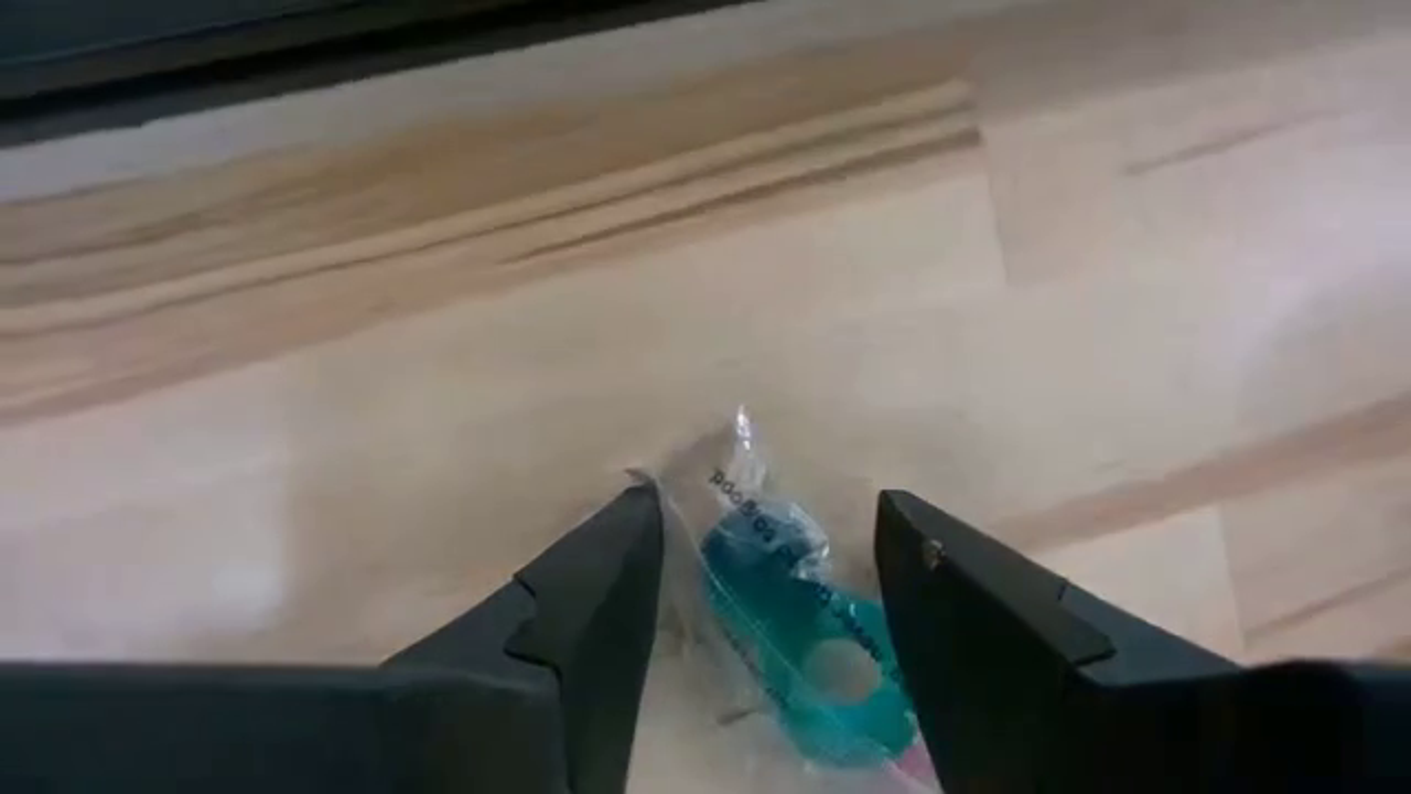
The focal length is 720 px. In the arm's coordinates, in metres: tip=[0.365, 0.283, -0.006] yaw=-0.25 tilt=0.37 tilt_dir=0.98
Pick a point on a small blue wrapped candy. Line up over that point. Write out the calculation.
Small blue wrapped candy: at (794, 629)
Where the gripper would land: (776, 527)
Offset right in the picture ≈ 0.001 m
Offset up in the picture ≈ -0.013 m
Picture right, in the arm's axes = (cos(yaw), sin(yaw)) = (cos(-0.25), sin(-0.25)) = (0.969, -0.247)
Picture up, in the arm's axes = (-sin(yaw), cos(yaw)) = (0.247, 0.969)
Move = offset right * picture right + offset up * picture up = 0.001 * (0.969, -0.247) + (-0.013) * (0.247, 0.969) = (-0.002, -0.013) m
Goal = tip + move = (0.365, 0.283) + (-0.002, -0.013) = (0.363, 0.270) m
Distance to move = sqrt((-0.002)^2 + (-0.013)^2) = 0.013 m
Lined up before moving (within 0.02 m)? 0.013 < 0.02, so yes
